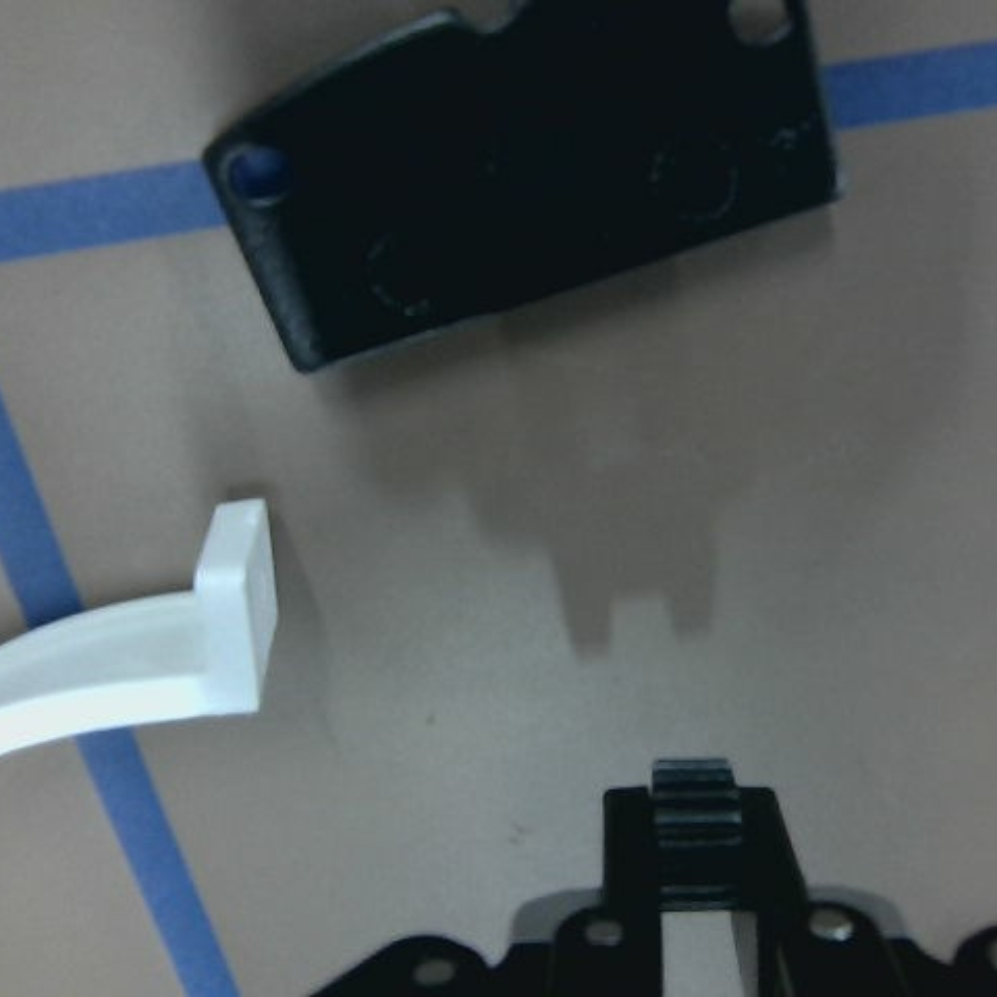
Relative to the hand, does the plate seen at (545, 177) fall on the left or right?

left

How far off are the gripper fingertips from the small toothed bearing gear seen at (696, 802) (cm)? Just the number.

1.7

